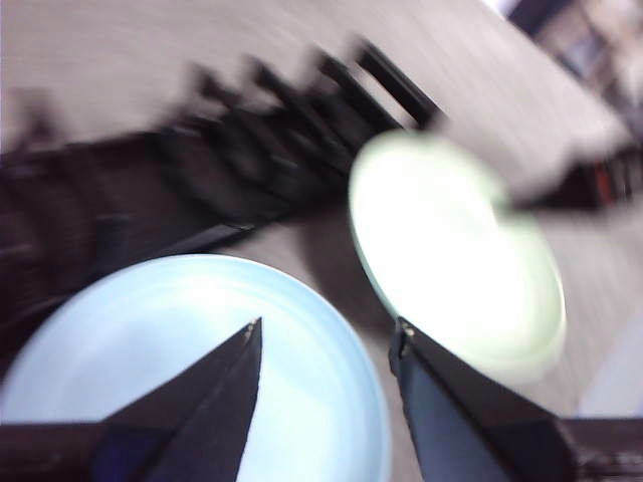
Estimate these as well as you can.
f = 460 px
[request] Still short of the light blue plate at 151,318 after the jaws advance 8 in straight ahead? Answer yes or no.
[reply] no
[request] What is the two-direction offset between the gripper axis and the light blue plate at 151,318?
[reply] 11.1 cm to the left, 7.4 cm down
